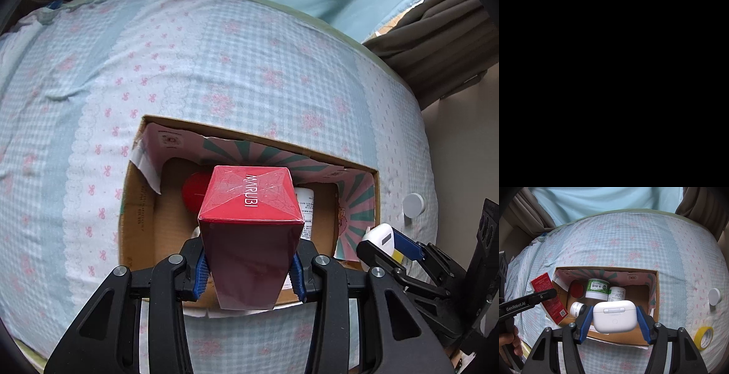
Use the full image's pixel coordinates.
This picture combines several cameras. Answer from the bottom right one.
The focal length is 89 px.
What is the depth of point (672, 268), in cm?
25.8
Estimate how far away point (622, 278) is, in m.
0.230
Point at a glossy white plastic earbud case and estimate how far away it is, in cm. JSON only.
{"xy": [615, 316], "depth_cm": 10.1}
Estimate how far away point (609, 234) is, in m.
0.359
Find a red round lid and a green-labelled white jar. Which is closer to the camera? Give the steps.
Red round lid: at (576, 289), depth ≈ 27.6 cm
Green-labelled white jar: at (598, 289), depth ≈ 23.1 cm
Compare the depths: 23.1 < 27.6
Closer: green-labelled white jar
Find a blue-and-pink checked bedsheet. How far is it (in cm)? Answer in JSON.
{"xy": [628, 244], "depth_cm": 31.9}
